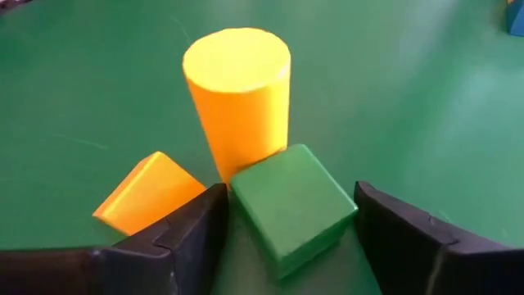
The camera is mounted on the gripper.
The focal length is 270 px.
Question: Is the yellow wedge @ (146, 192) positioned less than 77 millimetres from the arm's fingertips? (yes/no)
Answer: Yes

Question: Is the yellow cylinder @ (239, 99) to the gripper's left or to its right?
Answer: Left

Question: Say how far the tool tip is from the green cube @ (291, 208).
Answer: 3.3 centimetres

